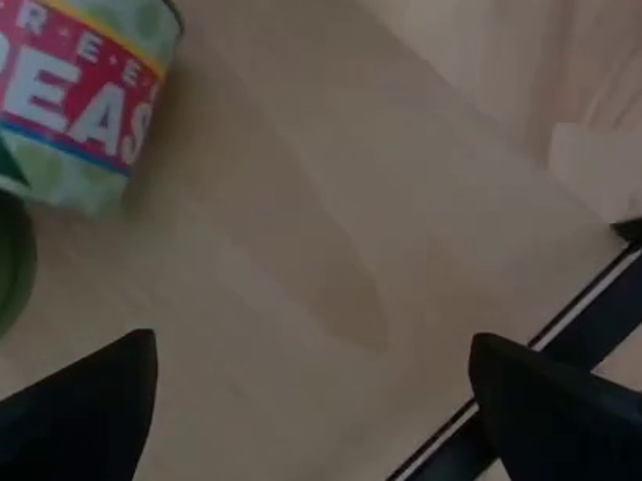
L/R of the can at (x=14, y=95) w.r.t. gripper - Left.
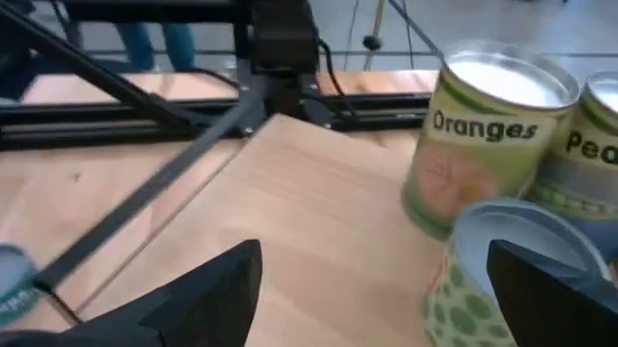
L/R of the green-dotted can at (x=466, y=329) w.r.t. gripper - Right.
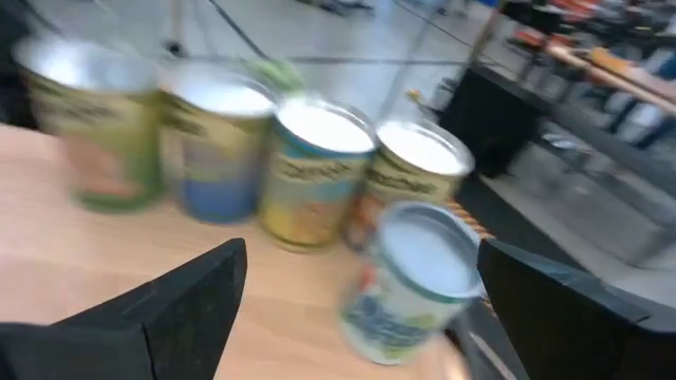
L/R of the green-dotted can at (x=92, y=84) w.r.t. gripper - Left.
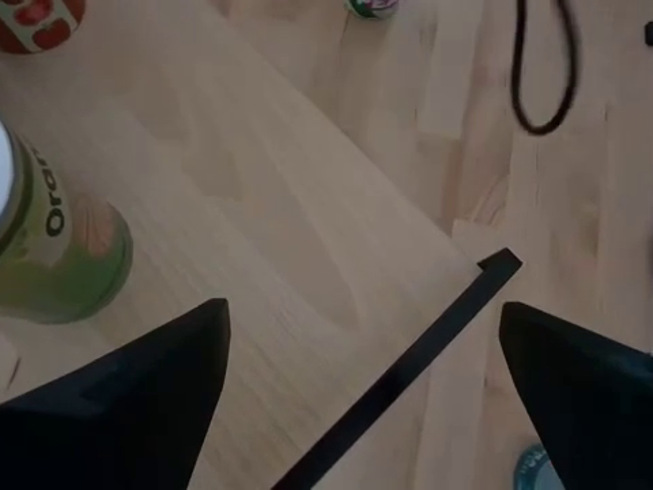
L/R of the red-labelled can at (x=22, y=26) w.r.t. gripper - Left.
